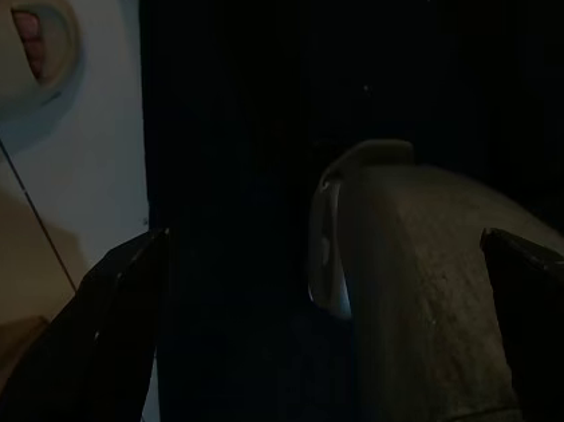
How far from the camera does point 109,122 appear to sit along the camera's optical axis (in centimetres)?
57.6

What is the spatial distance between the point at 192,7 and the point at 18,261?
336 millimetres

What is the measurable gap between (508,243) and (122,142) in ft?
1.75

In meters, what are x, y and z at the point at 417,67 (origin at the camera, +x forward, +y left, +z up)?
(0.604, -0.156, 0.165)

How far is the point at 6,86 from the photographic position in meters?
0.51

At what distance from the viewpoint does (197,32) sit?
0.56 metres

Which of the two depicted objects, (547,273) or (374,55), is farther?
(374,55)

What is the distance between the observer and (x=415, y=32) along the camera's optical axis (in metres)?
0.60

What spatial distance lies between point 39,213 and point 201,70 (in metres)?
0.24

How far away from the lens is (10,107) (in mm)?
530

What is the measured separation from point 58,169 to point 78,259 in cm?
10.2

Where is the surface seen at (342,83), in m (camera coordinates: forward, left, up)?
(0.595, -0.068, 0.143)

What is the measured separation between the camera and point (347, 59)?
0.59m

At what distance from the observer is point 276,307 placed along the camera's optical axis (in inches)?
24.87

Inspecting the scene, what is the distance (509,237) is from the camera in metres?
0.10

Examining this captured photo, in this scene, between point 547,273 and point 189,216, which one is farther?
point 189,216

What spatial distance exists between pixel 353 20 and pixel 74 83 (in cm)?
31.1

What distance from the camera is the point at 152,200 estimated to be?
592 mm

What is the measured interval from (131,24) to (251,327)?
0.36 meters

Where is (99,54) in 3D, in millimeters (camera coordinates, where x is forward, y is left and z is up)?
(561, 193, 167)
